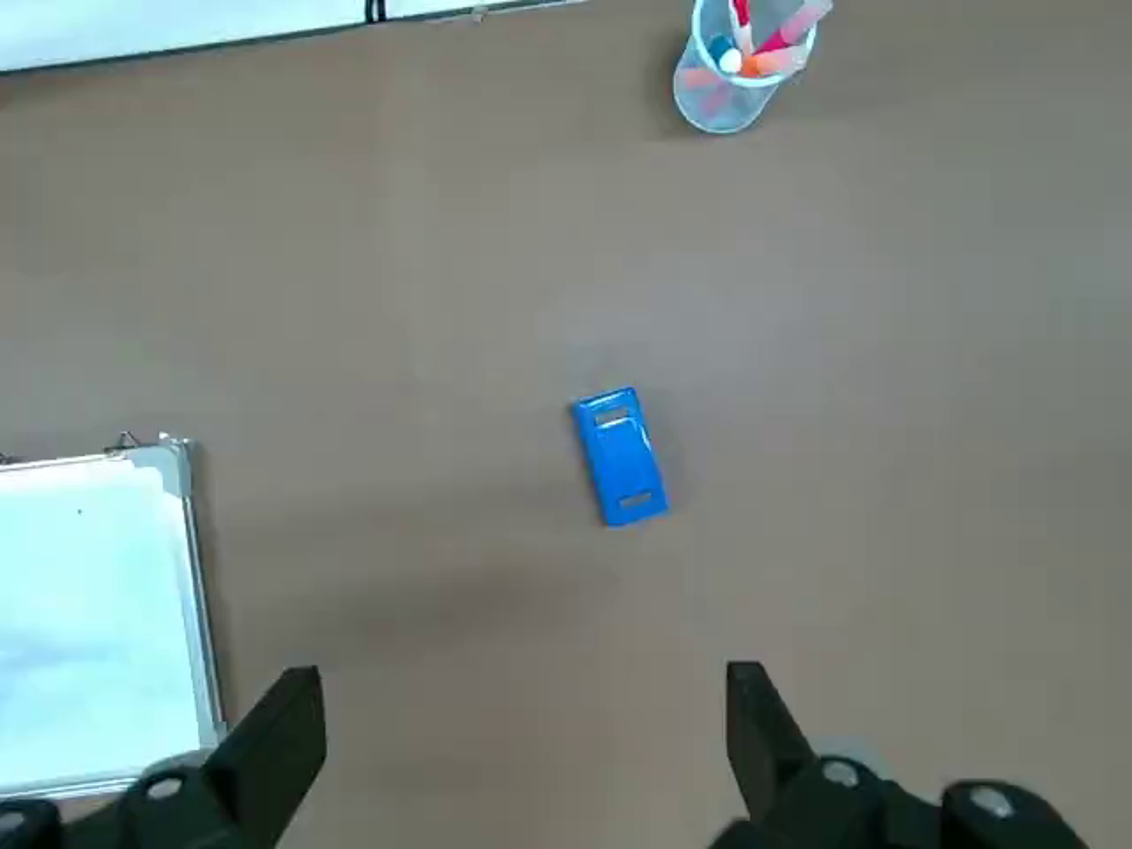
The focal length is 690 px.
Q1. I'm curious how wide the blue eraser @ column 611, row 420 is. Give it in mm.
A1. 52 millimeters

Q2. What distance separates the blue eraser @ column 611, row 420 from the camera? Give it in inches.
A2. 22.1 inches

